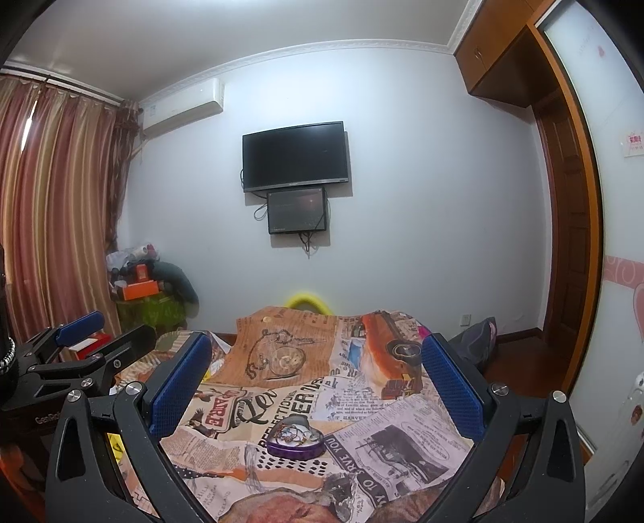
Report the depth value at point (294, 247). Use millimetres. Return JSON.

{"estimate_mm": 1709}

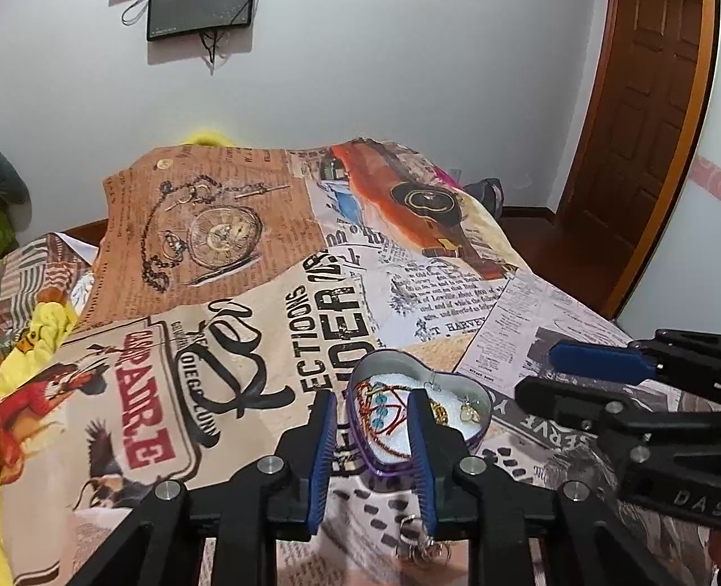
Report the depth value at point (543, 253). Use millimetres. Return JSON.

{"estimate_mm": 1753}

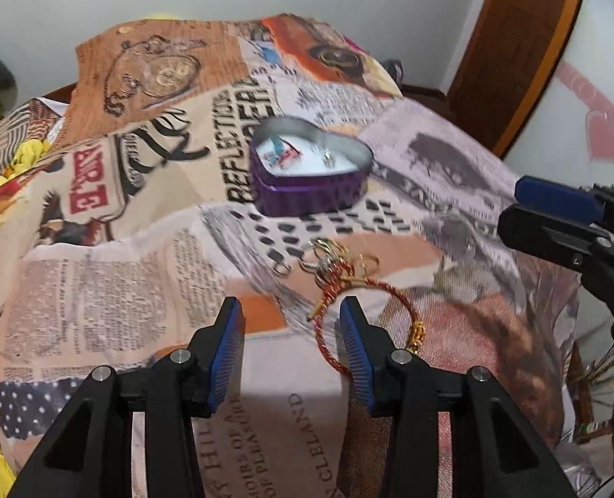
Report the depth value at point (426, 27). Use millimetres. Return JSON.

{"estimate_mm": 1289}

